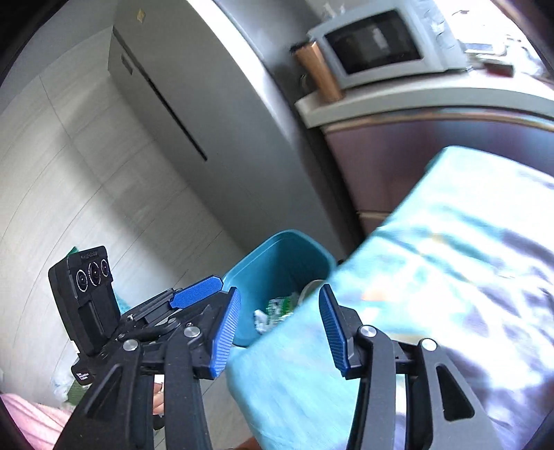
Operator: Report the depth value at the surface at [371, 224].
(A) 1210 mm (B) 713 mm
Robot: B
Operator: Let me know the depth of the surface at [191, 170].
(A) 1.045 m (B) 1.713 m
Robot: A
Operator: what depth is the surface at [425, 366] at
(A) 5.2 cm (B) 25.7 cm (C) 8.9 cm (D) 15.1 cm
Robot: A
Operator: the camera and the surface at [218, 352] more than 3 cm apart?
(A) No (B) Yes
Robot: B
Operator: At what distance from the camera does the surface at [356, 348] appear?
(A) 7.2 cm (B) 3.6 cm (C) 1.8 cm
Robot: A
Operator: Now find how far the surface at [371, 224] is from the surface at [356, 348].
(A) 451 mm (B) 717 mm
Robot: B
